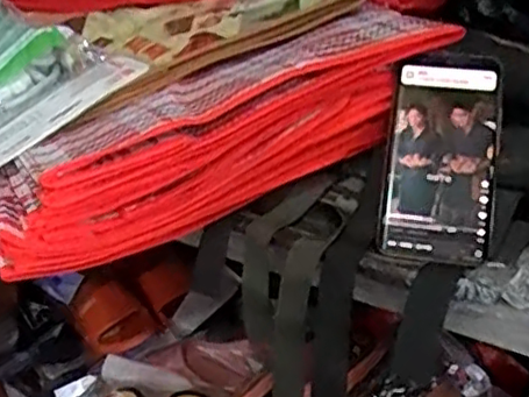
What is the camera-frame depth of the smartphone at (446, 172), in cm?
50.8
